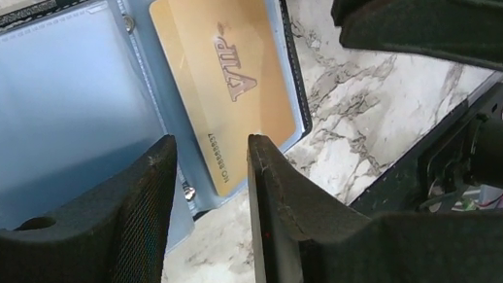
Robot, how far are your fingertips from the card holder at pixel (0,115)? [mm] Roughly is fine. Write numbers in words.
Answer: Sixty-seven millimetres.
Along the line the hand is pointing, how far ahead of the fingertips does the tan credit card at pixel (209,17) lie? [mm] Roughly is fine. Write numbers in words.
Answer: Forty-two millimetres.
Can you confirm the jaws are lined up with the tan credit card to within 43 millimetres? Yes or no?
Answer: Yes.
